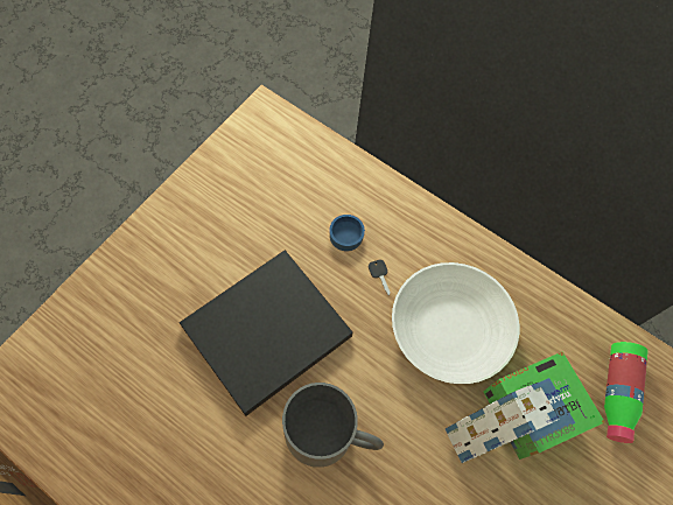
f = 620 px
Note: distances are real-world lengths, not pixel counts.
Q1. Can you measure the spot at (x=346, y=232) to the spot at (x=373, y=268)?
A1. Approximately 6.7 cm

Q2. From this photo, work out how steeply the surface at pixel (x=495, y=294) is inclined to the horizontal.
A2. Approximately 52°

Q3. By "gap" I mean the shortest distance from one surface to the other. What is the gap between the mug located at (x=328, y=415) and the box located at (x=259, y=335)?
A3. Approximately 2.9 cm

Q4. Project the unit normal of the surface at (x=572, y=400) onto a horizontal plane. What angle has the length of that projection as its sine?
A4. Approximately 0°

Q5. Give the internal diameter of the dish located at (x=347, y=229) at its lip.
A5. Approximately 4.3 cm

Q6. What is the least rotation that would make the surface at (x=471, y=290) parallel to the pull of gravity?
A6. Approximately 52°

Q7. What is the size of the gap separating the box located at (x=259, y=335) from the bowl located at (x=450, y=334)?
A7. Approximately 5.3 cm

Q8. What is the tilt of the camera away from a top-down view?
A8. Approximately 25°

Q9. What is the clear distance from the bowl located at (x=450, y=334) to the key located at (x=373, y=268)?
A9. Approximately 2.8 cm

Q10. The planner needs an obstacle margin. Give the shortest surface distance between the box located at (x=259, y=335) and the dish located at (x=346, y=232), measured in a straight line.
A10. Approximately 6.4 cm

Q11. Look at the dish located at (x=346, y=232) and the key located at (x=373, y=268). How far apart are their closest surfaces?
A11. Approximately 3.0 cm

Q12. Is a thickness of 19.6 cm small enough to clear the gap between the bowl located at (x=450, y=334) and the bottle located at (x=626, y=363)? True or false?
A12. False

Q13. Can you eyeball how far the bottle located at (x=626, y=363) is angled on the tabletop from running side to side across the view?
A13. Approximately 74°

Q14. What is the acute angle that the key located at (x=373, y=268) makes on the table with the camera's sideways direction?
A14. Approximately 70°

